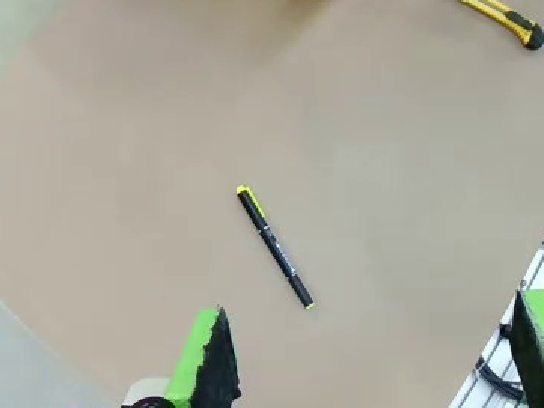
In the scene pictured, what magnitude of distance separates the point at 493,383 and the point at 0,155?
631 millimetres

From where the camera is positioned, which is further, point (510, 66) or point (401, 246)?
point (510, 66)

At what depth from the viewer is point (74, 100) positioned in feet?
1.824

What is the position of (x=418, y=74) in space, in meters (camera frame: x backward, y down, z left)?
(-0.573, -0.143, -0.160)

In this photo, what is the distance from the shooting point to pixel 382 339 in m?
0.508

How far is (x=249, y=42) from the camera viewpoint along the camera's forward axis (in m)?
0.575

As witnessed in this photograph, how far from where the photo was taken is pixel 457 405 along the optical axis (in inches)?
24.74

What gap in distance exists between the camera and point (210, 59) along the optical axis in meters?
0.570

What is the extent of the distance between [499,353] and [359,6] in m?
0.466

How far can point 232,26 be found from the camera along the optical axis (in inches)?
22.81

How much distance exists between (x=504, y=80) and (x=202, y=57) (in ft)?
1.125

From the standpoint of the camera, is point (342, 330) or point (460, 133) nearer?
point (342, 330)

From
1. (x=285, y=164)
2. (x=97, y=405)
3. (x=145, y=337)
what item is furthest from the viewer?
(x=97, y=405)

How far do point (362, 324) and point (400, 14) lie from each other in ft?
1.152

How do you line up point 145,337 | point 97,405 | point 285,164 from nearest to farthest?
1. point 145,337
2. point 285,164
3. point 97,405

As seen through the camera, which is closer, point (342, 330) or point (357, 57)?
point (342, 330)

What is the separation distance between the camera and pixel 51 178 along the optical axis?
0.537 meters

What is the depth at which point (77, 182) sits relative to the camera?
536 mm

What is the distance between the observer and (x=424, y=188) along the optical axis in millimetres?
543

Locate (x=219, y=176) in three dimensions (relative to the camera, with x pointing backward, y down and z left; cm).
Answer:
(-54.1, -2.7, 5.3)

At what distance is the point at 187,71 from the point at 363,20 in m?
0.207

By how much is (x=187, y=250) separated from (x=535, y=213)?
0.368 m

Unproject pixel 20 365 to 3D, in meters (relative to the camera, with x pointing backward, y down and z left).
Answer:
(-1.378, 0.452, 0.712)
